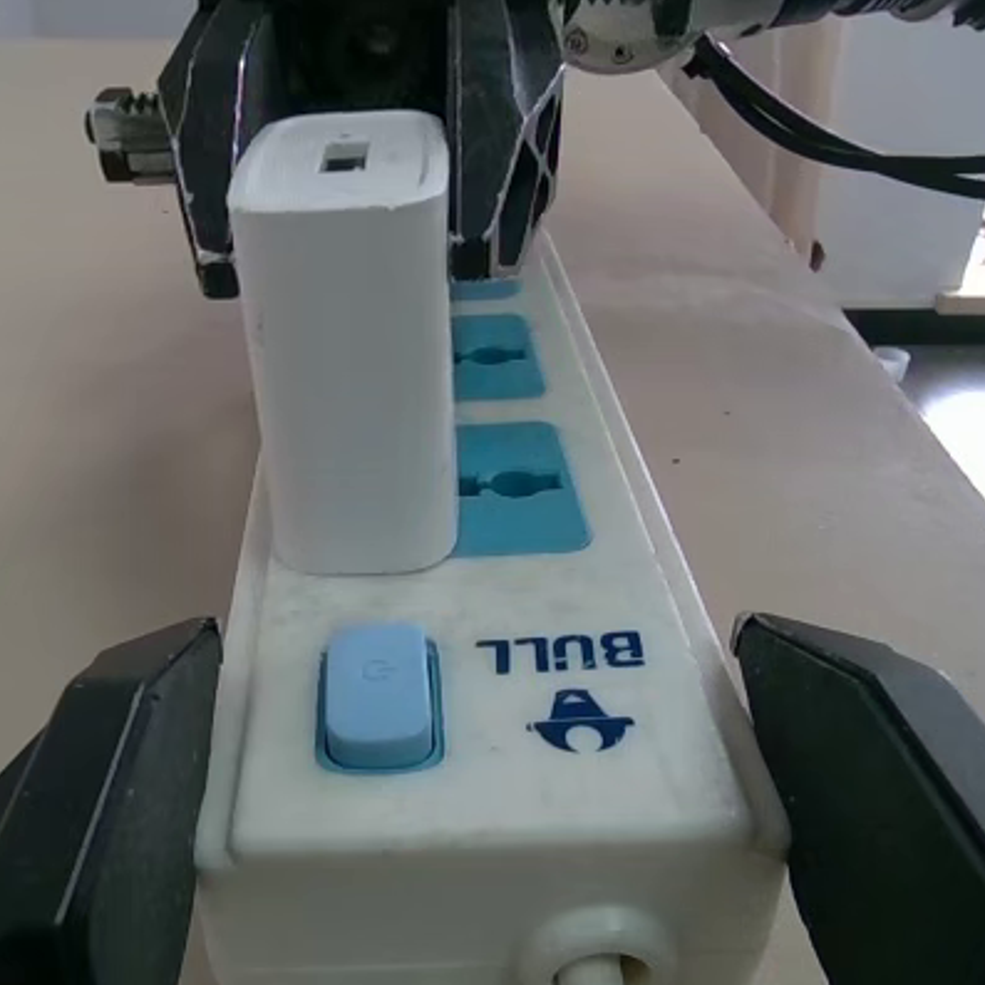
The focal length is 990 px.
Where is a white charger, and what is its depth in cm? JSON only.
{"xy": [346, 351], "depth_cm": 10.0}
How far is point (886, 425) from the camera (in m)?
0.212
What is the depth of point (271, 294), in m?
0.098
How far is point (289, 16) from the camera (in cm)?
14.3
